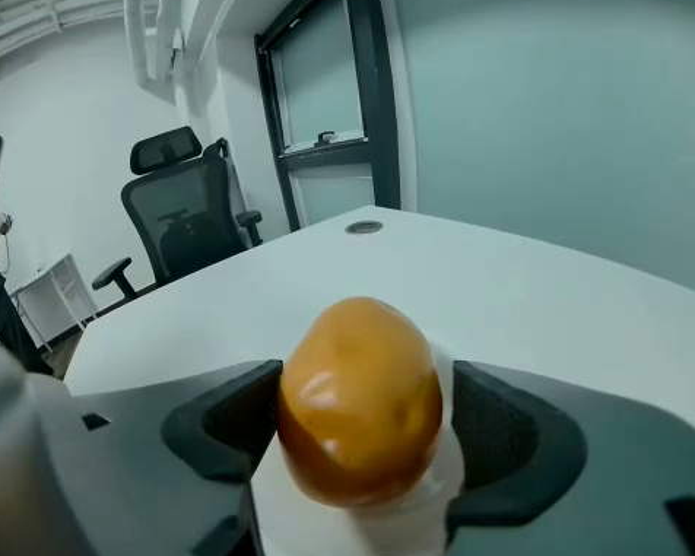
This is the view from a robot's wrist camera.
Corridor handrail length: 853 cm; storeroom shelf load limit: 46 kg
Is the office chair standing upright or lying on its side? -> Standing upright
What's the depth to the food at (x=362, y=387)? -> 2.7 in.
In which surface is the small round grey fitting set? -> The small round grey fitting is set in the white tabletop.
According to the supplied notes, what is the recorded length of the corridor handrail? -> The recorded length of the corridor handrail is 853 cm.
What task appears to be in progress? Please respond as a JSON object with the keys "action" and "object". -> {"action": "grasping or handling with the gripper", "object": "rounded orange item"}
